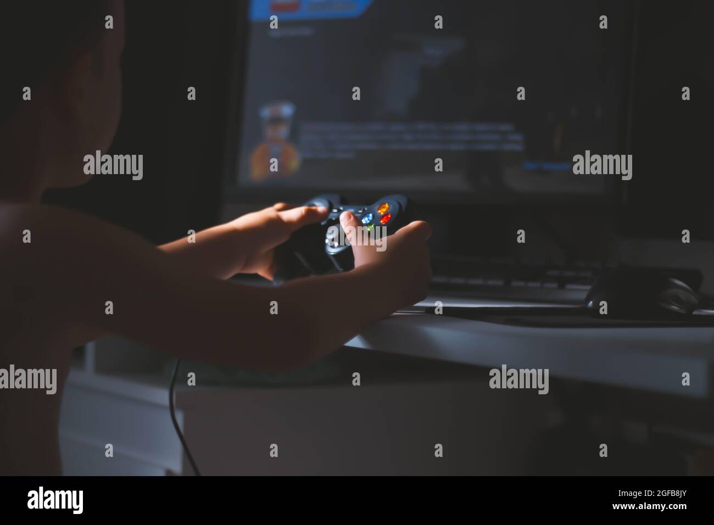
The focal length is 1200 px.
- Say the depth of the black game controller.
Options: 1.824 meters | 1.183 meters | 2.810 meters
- 1.183 meters
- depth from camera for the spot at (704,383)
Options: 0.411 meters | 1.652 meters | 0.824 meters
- 0.824 meters
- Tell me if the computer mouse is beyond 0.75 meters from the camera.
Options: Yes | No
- Yes
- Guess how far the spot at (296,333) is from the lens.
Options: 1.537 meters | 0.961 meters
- 0.961 meters
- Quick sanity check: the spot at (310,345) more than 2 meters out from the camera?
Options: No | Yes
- No
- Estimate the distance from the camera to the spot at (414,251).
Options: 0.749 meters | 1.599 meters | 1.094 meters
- 1.094 meters
